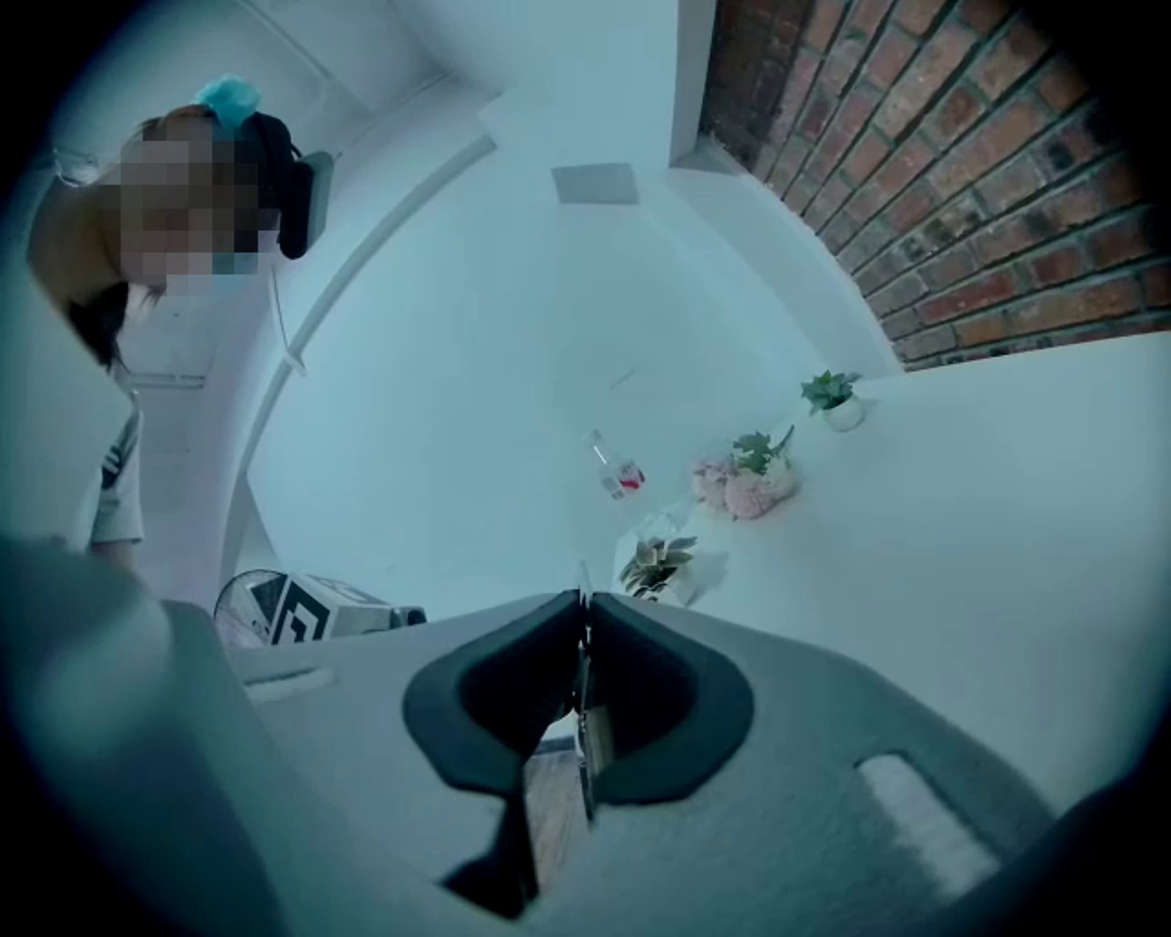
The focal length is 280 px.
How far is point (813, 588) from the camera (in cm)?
17.4
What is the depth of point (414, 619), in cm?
16.5
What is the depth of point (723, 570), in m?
0.282
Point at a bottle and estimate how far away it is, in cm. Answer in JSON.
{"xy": [619, 473], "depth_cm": 43.1}
